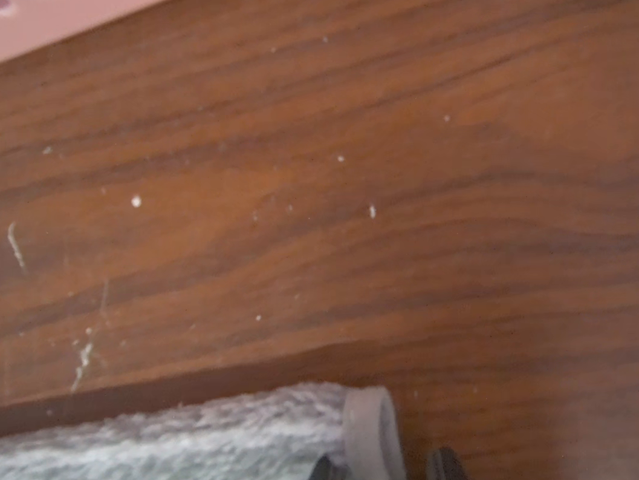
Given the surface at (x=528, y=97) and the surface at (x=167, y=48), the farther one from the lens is the surface at (x=167, y=48).
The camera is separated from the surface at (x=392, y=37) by eleven centimetres.
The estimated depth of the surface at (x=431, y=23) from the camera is ten centimetres.
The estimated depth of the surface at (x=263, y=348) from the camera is eleven centimetres.
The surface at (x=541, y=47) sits nine centimetres from the camera.
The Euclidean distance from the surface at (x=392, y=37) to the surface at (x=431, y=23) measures one centimetre.
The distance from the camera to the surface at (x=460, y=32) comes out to ten centimetres.
